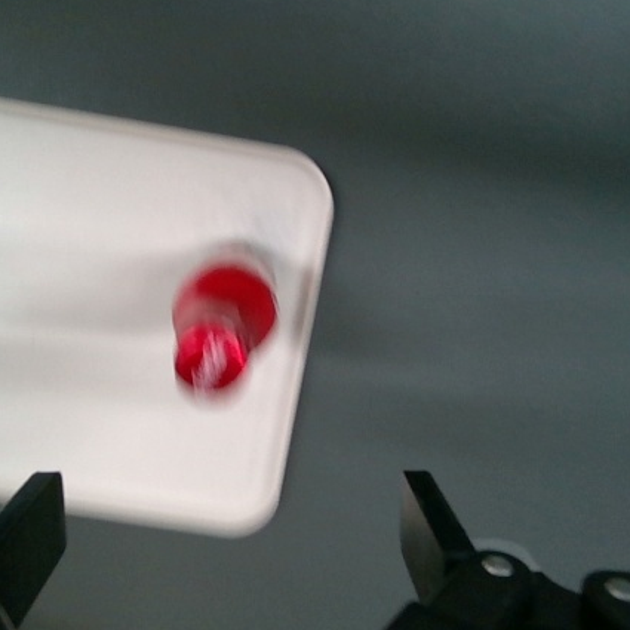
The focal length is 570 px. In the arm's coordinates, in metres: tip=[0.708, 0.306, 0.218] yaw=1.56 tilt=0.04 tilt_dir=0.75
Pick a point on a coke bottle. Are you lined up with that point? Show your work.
Coke bottle: at (221, 322)
Where the gripper would land: (232, 395)
Gap right in the image ≈ -0.004 m
Gap up in the image ≈ 0.028 m
Image right, in the arm's axes = (cos(yaw), sin(yaw)) = (cos(1.56), sin(1.56)) = (0.011, 1.000)
Image up, in the arm's axes = (-sin(yaw), cos(yaw)) = (-1.000, 0.011)
Move = gap right × image right + gap up × image up = -0.004 × (0.011, 1.000) + 0.028 × (-1.000, 0.011) = (-0.028, -0.004) m
Goal = tip + move = (0.708, 0.306) + (-0.028, -0.004) = (0.680, 0.302) m
Length of the move = √((-0.028)² + (-0.004)²) = 0.028 m
Lined up (within 0.02 m)? 0.028 ≥ 0.02, so no
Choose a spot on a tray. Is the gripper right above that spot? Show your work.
Tray: at (5, 347)
Where the gripper would land: (232, 395)
Gap right in the image ≈ -0.163 m
Gap up in the image ≈ -0.023 m, after correcting for the viewing angle (in raw pixels, the point is above the landing spot)
Image right, in the arm's axes = (cos(yaw), sin(yaw)) = (cos(1.56), sin(1.56)) = (0.011, 1.000)
Image up, in the arm's axes = (-sin(yaw), cos(yaw)) = (-1.000, 0.011)
Move = gap right × image right + gap up × image up = -0.163 × (0.011, 1.000) + (-0.023) × (-1.000, 0.011) = (0.021, -0.163) m
Goal = tip + move = (0.708, 0.306) + (0.021, -0.163) = (0.729, 0.143) m
Length of the move = √(0.021² + (-0.163)²) = 0.164 m
Lined up (within 0.02 m)? 0.164 ≥ 0.02, so no
